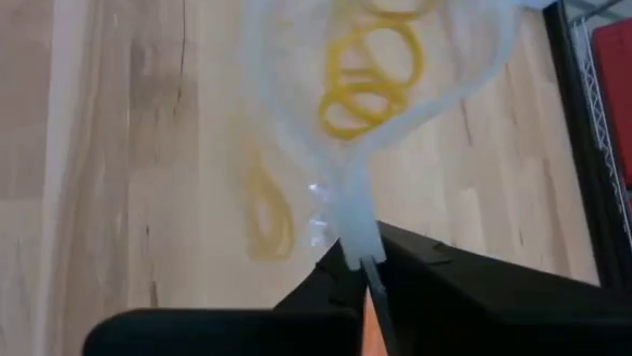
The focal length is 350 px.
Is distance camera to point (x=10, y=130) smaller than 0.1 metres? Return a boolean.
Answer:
false
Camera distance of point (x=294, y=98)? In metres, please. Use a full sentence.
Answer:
Point (x=294, y=98) appears at a camera distance of 0.296 metres.
